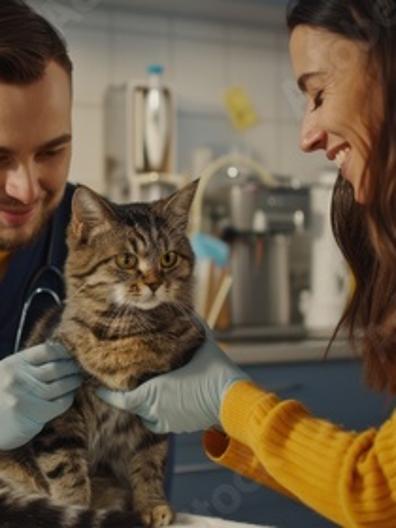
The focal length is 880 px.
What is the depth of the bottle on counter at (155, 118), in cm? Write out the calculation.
Edge pixels: (158, 63), (155, 172)
True span ~ 31.9 cm
Apparent span = sqrt((158 - 155)**2 + (172 - 63)**2) = 109 px
Distance = focal length * true span / apparent span = 880 * 31.9 / 109 = 257.5 cm
